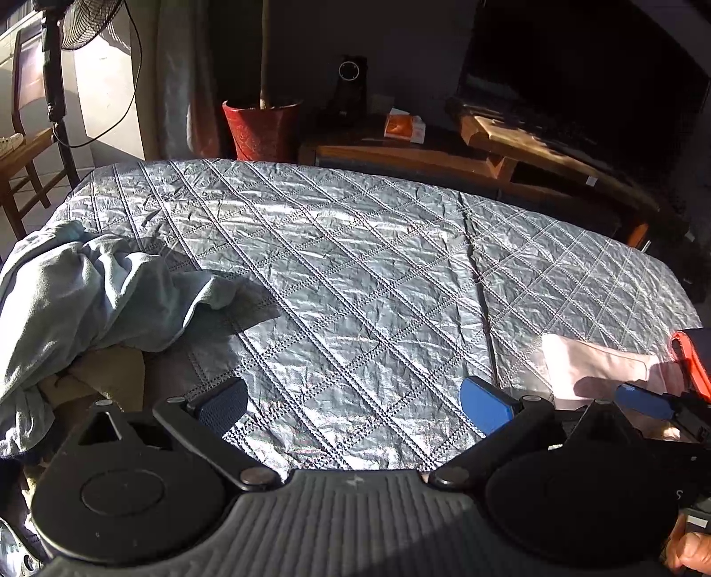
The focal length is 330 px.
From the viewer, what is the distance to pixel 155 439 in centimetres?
8.0

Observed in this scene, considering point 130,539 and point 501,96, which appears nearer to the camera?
point 130,539

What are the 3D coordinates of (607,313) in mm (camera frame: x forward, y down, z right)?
(365, 17, 356)

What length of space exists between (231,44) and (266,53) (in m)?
0.131

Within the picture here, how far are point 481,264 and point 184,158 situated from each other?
988 mm

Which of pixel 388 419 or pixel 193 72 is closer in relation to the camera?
pixel 388 419

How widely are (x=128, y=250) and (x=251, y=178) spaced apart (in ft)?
0.693

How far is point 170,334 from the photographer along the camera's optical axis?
25.2 centimetres

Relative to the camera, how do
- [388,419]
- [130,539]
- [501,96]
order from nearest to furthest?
1. [130,539]
2. [388,419]
3. [501,96]

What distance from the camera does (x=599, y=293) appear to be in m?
0.390

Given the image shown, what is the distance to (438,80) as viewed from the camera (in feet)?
2.859

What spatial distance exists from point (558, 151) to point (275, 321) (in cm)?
103.6

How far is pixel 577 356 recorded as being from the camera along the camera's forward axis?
0.282 m

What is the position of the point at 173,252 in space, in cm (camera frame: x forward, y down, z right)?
(33.4, -5.5, -20.4)

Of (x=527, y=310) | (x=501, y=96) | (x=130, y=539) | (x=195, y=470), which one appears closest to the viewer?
(x=130, y=539)

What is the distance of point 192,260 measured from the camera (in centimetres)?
33.2

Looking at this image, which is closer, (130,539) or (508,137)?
(130,539)

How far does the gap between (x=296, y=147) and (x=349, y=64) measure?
0.322 metres

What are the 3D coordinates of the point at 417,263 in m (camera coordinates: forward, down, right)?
(0.371, -0.043, 0.072)

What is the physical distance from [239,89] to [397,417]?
39.85 inches

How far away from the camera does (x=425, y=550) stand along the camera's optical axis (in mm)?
41

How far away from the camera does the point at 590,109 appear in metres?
0.765

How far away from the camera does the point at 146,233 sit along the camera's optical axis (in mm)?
351
